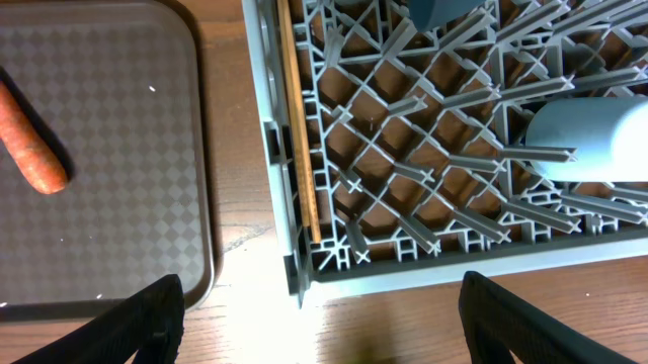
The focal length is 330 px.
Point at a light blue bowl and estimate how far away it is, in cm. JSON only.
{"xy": [586, 136], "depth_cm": 24.1}
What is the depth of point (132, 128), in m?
0.315
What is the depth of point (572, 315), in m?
0.354
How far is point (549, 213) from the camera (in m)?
0.268
